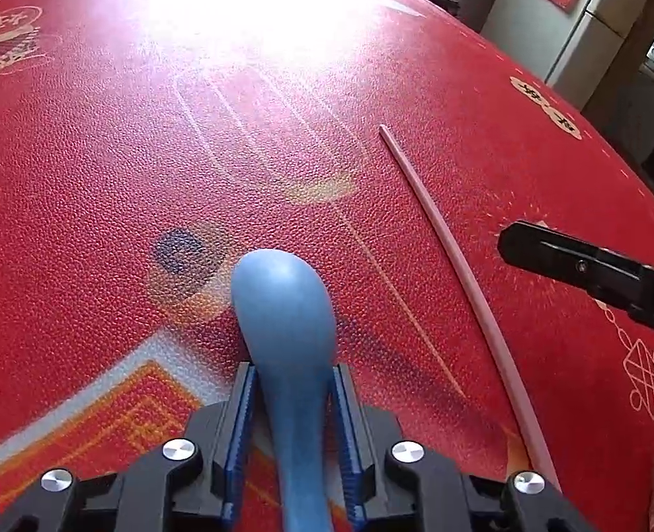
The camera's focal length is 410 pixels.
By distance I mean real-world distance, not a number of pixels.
The straight-line distance between the spot at pixel (x=600, y=145) and the spot at pixel (x=471, y=436) is 42.7 centimetres.
The straight-line distance between the spot at pixel (x=360, y=10) and the spot at pixel (x=284, y=75) is 23.8 centimetres.
The straight-line distance between the spot at pixel (x=30, y=452) and the spot at pixel (x=145, y=179) is 12.6 centimetres.
From where the picture was taken, the spot at pixel (x=145, y=179) is about 17.1 centimetres away.
The spot at pixel (x=284, y=75) sits 26.0 centimetres from the camera.
In camera coordinates, the spot at pixel (x=600, y=145) has a depth of 39.3 centimetres.
The spot at pixel (x=360, y=10) appears at a camera distance of 41.3 centimetres.
The spot at pixel (x=30, y=452) sits 9.2 centimetres from the camera.
